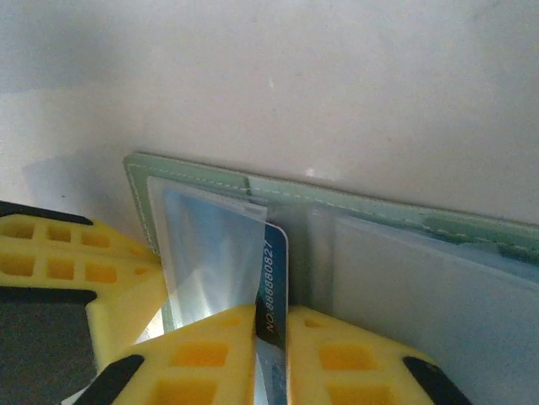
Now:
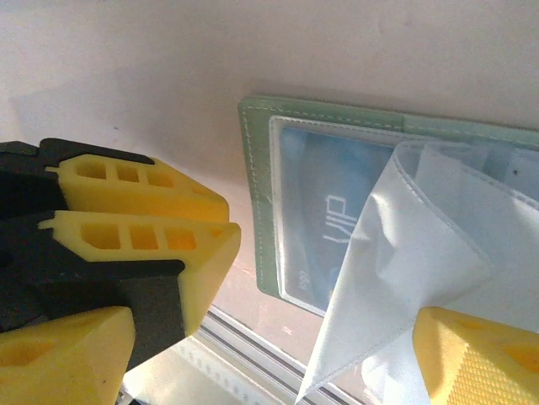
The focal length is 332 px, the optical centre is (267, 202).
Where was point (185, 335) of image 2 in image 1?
moved
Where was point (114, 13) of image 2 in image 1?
[49, 84]
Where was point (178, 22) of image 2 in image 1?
[96, 89]
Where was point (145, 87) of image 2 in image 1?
[80, 156]
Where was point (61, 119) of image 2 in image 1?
[23, 188]
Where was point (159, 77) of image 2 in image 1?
[90, 145]
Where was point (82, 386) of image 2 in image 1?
on the gripper
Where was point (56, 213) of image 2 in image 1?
out of view
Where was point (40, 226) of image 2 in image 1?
out of view
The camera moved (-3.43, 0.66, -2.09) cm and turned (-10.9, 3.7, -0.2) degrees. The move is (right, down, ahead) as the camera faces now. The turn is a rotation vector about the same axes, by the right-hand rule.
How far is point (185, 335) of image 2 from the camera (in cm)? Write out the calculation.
Same point in image 1: it moved, so can't triangulate
Depth by eye ≈ 11.2 cm
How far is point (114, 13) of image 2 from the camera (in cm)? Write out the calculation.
Same point in image 1: (49, 84)
Lens distortion: small
With the camera's turn undone = (49, 84) rotated by (10.9, -3.7, 0.2) degrees = (-6, -3)
Shift in x = -6 − 114 = -120 px
Pixels from centre = -6 − 267 = -273 px
Depth = (focal length × move right − pixels from centre × move ahead) / shift = (332 × (-3.43) − (-273) × (-2.09)) / (-120) = (-1138.76 − 570.57) / (-120) = -1709.33 / (-120) = 14.2 cm
